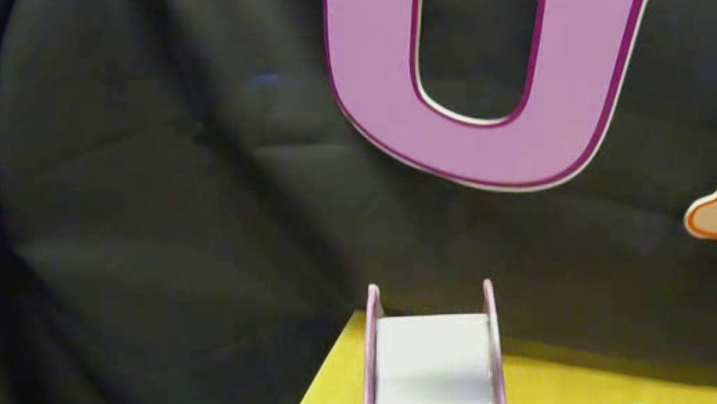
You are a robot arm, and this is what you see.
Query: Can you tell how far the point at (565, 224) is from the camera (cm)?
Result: 41.8 cm.
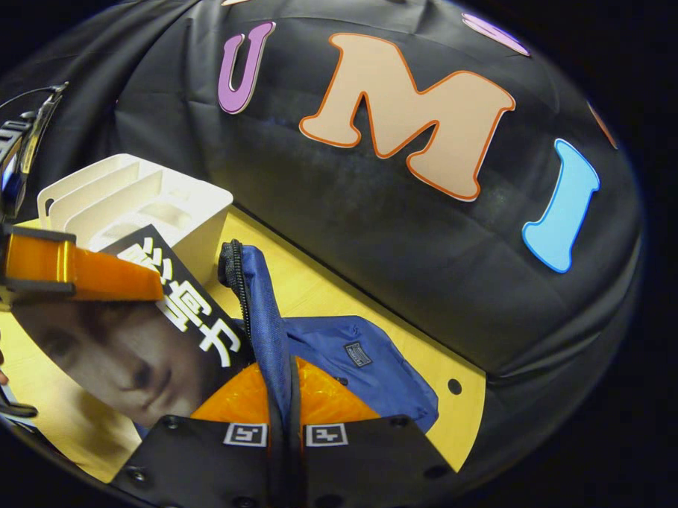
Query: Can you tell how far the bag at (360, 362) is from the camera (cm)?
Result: 34.5 cm.
